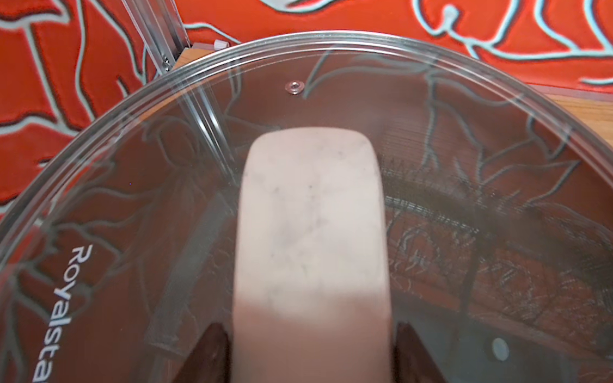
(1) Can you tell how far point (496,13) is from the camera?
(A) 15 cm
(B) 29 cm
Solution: B
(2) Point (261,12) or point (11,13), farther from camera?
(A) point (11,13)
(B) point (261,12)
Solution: B
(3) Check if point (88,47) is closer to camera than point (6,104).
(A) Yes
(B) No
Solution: B
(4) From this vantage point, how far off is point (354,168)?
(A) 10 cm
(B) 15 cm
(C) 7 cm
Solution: A
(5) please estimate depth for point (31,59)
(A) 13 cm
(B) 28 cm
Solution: B
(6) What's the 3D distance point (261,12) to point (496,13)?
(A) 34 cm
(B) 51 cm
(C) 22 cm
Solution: C
